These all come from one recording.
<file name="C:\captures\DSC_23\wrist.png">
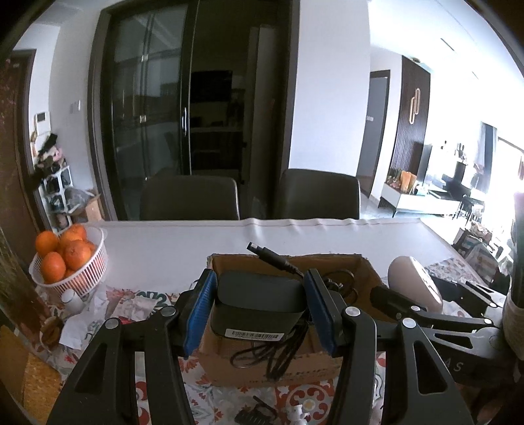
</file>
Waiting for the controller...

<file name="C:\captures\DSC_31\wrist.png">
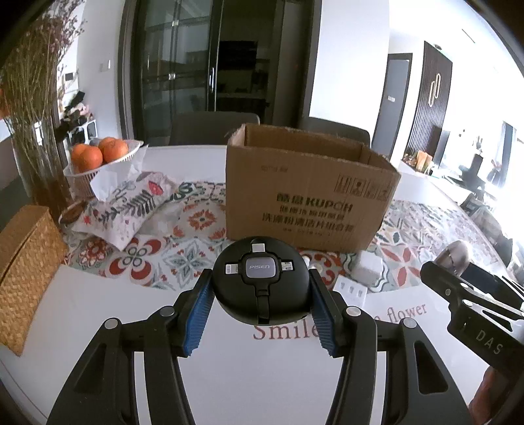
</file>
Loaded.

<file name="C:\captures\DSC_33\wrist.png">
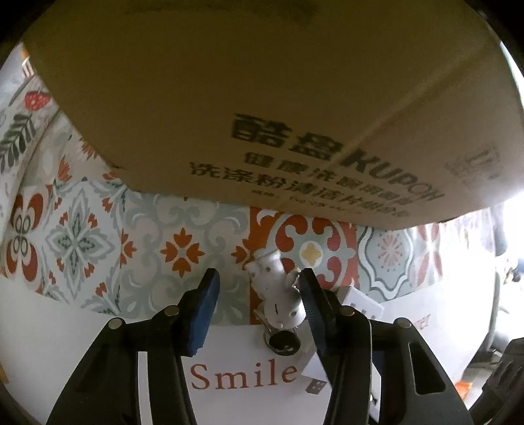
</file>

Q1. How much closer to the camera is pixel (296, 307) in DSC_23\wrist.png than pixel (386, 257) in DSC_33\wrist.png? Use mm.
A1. 66 millimeters.

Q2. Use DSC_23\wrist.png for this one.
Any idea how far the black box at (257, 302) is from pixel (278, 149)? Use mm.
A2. ~1479 millimeters.

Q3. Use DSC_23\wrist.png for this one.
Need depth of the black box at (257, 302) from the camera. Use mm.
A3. ~93 millimeters.

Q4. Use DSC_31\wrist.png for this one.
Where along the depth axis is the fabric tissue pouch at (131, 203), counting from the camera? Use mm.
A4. ~284 millimeters.

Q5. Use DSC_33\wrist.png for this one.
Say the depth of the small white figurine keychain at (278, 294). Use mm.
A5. ~114 millimeters.

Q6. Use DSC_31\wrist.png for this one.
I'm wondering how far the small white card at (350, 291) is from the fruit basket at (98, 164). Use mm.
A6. ~566 millimeters.

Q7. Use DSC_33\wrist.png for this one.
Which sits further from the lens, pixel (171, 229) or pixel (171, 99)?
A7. Pixel (171, 229).

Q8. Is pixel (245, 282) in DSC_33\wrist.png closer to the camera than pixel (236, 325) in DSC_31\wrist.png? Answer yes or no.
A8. Yes.

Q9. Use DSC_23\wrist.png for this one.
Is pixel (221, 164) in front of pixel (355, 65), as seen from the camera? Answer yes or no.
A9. No.

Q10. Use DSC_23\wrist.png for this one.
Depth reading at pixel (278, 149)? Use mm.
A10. ~1442 millimeters.

